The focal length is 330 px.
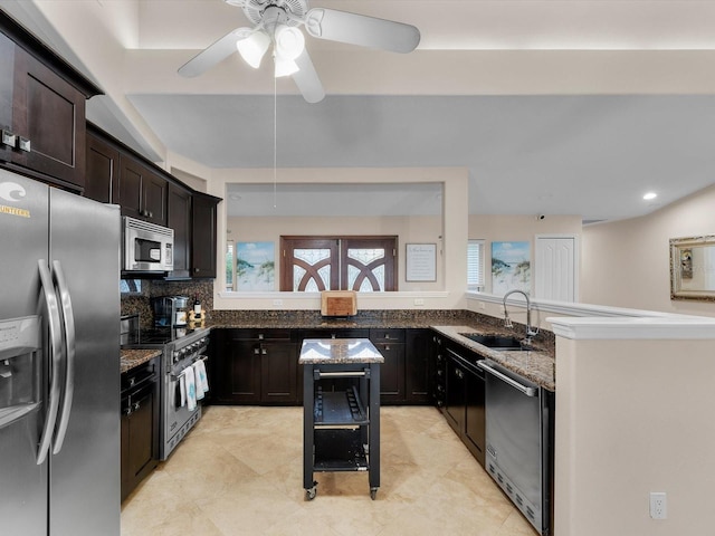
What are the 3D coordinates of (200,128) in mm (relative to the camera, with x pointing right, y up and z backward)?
(-1451, 1286, -3086)

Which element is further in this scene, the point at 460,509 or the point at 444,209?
the point at 444,209

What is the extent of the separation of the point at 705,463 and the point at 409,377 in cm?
227

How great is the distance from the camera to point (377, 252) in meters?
6.06

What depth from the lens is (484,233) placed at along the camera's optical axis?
602 centimetres

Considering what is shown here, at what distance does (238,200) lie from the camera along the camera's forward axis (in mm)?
5312

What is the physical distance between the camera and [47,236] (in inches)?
46.0

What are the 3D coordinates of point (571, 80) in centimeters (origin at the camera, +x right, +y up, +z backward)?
(167, 146, -261)

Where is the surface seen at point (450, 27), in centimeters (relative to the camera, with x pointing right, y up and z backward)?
(72, 187, -259)

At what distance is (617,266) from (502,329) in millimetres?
4598

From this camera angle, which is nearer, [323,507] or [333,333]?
[323,507]

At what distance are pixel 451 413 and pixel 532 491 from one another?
1.18 m

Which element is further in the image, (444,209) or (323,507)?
(444,209)

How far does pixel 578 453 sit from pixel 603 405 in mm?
258

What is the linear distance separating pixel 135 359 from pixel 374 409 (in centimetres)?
159

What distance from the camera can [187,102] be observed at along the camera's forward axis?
8.96ft

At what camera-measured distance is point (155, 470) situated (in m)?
2.43

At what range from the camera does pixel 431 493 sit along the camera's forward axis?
2.20 m

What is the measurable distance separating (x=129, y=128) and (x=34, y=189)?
1999 mm

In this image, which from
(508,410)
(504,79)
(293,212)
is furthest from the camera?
(293,212)

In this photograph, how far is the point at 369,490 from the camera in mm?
2213

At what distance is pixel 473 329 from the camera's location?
3285 millimetres

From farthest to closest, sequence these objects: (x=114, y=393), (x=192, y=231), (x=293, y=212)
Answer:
(x=293, y=212) > (x=192, y=231) > (x=114, y=393)
